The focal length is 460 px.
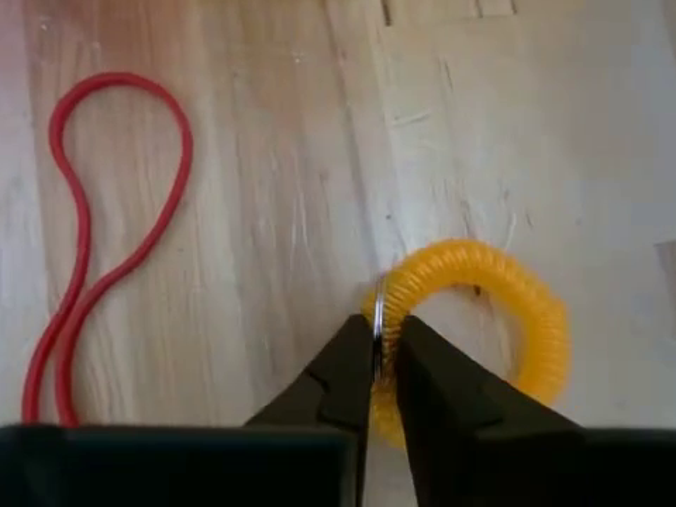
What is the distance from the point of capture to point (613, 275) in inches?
4.72

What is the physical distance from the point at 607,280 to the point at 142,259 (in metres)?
0.118

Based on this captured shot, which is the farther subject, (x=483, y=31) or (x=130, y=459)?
(x=483, y=31)

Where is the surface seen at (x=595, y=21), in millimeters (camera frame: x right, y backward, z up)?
(73, -129, 66)

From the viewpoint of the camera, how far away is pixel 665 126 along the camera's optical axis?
12.7 cm

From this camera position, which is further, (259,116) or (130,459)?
(259,116)

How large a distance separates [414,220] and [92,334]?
8.2cm

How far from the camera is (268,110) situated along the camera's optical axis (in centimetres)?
11.7

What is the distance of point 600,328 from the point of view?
11.8 cm

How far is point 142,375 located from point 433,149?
0.091 m

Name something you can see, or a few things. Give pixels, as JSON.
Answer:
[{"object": "yellow-orange coil ring", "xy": [514, 331]}]

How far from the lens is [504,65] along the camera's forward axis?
0.410 ft

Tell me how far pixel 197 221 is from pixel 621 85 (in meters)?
0.122

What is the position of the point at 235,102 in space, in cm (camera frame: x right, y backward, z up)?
(-2.6, -11.6, 3.9)

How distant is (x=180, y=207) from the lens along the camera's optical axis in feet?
0.367

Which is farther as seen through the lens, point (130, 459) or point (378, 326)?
point (378, 326)

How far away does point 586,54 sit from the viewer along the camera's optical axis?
128mm

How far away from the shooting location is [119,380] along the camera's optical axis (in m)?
0.105
